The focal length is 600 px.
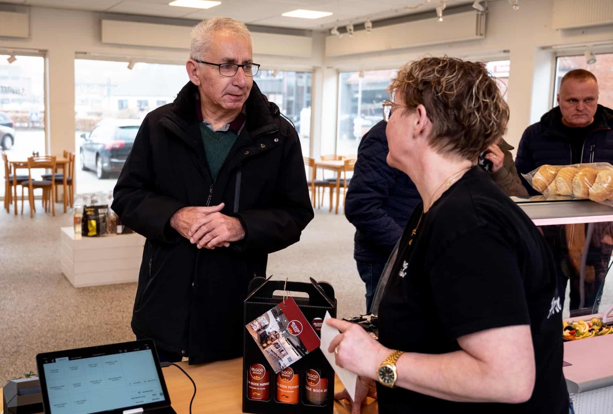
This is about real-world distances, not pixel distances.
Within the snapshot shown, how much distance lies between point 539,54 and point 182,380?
7.55 m

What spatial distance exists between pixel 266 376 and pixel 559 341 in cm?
70

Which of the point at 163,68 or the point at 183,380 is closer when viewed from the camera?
the point at 183,380

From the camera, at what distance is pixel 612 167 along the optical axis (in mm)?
1938

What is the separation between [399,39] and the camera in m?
9.82

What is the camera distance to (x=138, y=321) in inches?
77.2

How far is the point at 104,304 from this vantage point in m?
5.04

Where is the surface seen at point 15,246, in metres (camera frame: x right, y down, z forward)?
(-3.39, 0.46, 6.96)

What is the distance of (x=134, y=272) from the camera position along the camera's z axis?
18.8 feet

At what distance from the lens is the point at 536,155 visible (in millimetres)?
3607

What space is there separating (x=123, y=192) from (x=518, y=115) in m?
7.15

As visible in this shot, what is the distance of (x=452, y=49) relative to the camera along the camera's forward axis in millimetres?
9156

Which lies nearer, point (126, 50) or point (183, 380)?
point (183, 380)

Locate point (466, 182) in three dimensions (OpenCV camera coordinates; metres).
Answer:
(0.29, -0.04, 1.07)

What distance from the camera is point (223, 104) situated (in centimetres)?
194

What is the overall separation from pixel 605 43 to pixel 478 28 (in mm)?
1756

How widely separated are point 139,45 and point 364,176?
8886 millimetres

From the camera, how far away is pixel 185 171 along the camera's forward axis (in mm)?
1958

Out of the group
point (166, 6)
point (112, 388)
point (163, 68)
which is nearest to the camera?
point (112, 388)

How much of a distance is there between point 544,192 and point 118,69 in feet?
33.4

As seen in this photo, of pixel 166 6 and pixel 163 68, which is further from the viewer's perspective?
pixel 163 68

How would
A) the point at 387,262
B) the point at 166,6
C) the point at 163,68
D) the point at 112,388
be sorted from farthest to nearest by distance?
the point at 163,68, the point at 166,6, the point at 387,262, the point at 112,388

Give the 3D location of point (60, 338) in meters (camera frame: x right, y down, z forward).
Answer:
(-1.75, 0.94, 4.26)
